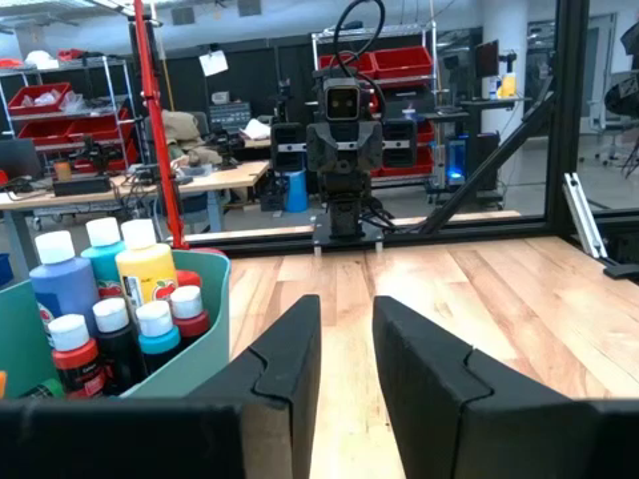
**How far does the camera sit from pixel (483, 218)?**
Approximately 82.4 cm.

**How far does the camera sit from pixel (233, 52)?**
Approximately 435.1 cm.

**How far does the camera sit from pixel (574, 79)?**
Approximately 67.3 cm.

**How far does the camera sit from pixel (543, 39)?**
Approximately 401.7 cm.

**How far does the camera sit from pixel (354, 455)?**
Approximately 32.3 cm.

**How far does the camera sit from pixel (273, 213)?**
Approximately 389.2 cm.

